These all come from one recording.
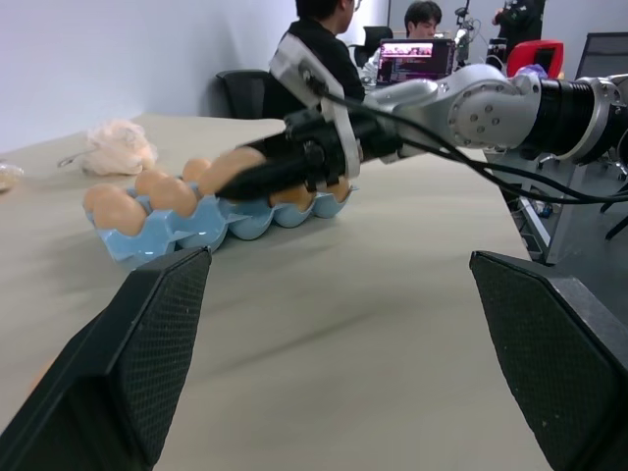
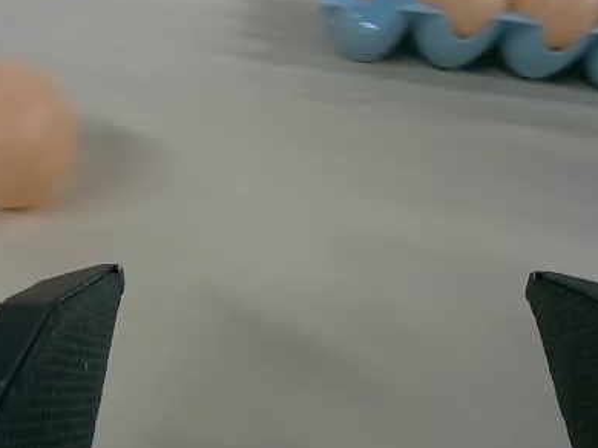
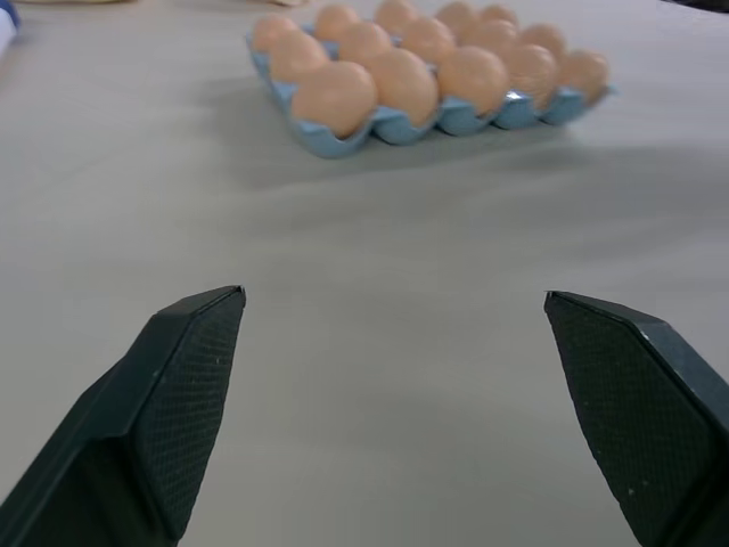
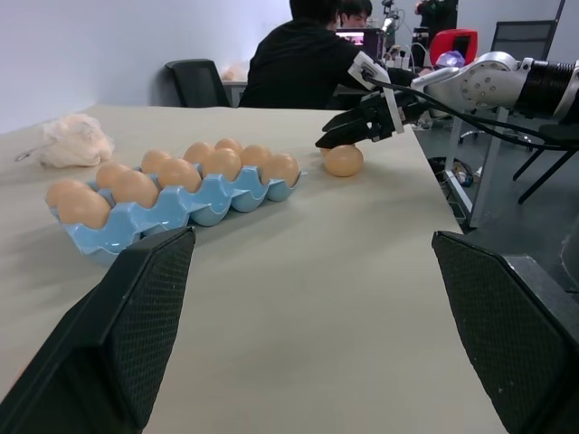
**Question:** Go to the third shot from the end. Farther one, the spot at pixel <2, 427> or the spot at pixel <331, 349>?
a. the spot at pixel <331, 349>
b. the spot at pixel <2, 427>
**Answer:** a

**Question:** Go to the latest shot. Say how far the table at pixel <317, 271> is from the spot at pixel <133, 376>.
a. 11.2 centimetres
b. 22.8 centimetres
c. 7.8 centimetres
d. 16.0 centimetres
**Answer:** b

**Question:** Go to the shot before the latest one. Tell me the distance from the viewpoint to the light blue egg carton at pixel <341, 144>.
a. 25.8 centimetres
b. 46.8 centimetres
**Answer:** a

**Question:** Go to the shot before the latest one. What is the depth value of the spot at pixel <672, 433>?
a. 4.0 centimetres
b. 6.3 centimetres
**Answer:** b

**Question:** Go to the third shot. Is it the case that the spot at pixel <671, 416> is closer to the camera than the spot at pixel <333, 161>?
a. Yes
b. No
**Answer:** a

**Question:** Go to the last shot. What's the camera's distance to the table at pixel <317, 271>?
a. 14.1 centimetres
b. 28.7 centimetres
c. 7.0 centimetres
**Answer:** b

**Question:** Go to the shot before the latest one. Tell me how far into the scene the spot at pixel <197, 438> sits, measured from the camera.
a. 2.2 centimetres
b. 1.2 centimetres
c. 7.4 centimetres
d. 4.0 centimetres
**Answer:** c

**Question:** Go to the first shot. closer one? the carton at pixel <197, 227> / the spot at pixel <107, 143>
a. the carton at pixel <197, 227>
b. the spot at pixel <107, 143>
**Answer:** a

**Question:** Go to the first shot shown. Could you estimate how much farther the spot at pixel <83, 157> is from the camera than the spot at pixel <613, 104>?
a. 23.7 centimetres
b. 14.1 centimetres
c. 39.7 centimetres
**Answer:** a

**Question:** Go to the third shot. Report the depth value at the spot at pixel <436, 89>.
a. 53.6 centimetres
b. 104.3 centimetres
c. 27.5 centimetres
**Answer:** c

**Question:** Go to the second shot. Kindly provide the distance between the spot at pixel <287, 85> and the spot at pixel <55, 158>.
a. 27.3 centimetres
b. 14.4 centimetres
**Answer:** b

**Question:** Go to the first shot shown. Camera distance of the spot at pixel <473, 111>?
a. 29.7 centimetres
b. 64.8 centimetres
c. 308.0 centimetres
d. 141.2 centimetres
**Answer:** a

